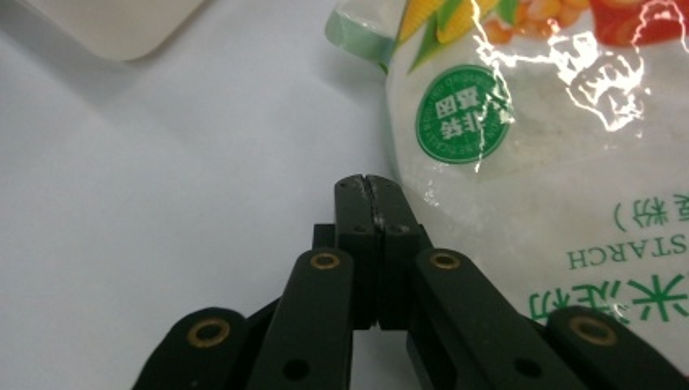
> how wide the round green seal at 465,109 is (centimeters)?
2.8 cm
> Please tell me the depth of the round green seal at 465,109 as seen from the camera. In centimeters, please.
11.5 cm
